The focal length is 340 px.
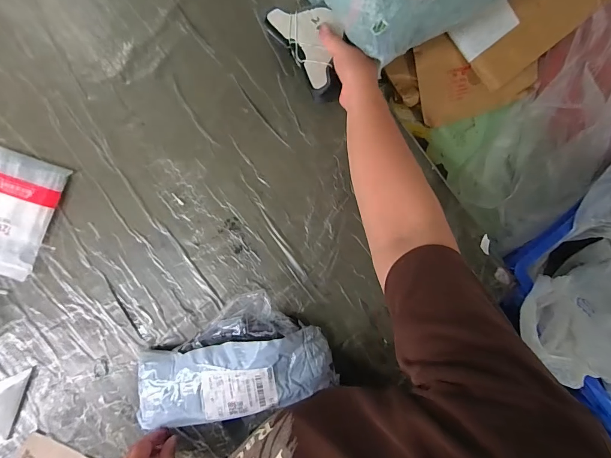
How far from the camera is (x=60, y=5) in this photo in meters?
0.56

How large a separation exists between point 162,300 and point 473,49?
2.136 ft

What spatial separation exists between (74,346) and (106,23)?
50.2cm

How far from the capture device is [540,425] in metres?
0.18

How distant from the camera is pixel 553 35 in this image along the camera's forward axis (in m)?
0.52

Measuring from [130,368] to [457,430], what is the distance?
52.3cm

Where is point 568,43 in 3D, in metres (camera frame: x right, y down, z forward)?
(0.484, -0.342, 0.589)

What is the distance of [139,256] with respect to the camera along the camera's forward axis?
0.57m

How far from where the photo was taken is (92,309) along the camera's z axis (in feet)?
1.84

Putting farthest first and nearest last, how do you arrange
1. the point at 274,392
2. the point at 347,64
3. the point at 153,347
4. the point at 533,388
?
the point at 153,347 > the point at 274,392 > the point at 347,64 > the point at 533,388

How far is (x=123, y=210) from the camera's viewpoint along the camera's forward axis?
0.57 metres

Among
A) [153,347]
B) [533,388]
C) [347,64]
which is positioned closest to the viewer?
[533,388]

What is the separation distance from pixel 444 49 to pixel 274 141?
0.33m

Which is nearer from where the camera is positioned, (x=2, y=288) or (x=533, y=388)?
(x=533, y=388)

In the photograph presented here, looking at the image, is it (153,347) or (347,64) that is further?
(153,347)

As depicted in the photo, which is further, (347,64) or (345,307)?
(345,307)

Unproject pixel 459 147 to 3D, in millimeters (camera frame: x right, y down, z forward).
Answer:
(297, -156, 634)

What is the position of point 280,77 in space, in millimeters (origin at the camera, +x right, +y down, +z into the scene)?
(-39, -251, 575)

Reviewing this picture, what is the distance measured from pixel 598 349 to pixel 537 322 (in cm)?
9.8

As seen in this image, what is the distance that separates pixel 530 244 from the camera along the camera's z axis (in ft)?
1.96

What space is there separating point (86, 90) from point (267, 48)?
289mm

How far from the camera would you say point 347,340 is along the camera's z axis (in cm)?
56.5

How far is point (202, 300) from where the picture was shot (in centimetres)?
56.8
